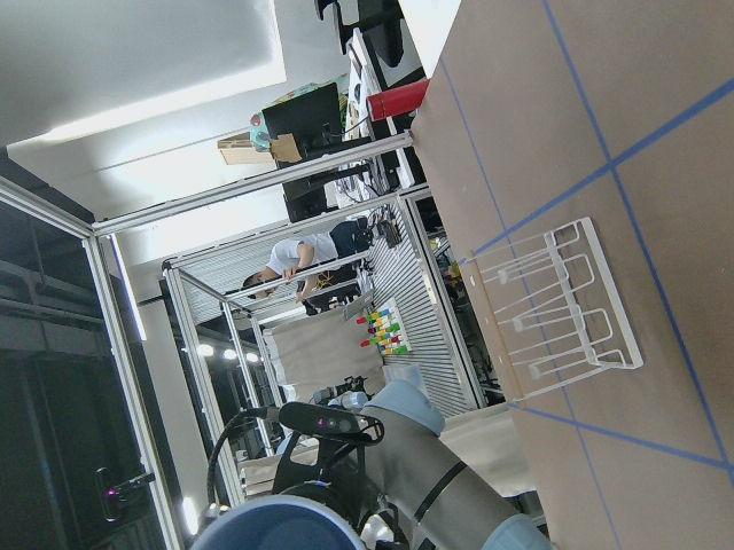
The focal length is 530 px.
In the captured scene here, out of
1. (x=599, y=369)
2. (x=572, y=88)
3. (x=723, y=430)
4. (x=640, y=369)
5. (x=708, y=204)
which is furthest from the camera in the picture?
(x=599, y=369)

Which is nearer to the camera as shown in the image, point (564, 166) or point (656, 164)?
point (656, 164)

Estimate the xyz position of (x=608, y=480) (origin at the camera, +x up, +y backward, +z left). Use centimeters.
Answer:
(-39.0, -99.1, -45.2)

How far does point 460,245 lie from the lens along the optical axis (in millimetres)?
1397

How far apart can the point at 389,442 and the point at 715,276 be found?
39.8 cm

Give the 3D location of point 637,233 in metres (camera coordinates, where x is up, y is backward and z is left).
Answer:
(0.052, -0.681, -0.348)

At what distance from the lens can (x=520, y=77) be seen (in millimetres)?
833

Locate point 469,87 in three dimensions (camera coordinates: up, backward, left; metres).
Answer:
(0.360, -1.025, -0.198)

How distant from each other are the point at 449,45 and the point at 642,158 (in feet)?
1.82

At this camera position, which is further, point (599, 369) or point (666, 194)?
point (599, 369)

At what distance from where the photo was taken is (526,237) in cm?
99.4

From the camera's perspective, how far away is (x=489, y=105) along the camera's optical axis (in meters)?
0.97

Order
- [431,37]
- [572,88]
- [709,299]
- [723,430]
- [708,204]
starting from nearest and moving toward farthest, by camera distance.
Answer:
[708,204] → [709,299] → [723,430] → [572,88] → [431,37]

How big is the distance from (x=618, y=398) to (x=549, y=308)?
0.667ft

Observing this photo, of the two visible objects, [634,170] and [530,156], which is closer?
[634,170]

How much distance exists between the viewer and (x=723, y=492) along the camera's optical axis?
0.68 meters

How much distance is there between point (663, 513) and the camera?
0.83 metres

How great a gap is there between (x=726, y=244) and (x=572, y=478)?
77.7 centimetres

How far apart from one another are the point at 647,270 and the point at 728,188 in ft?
0.60

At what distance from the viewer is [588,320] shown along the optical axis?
0.87 meters

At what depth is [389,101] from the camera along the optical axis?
1356mm

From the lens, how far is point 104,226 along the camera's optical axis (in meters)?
1.40

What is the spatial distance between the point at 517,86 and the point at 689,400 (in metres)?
0.53
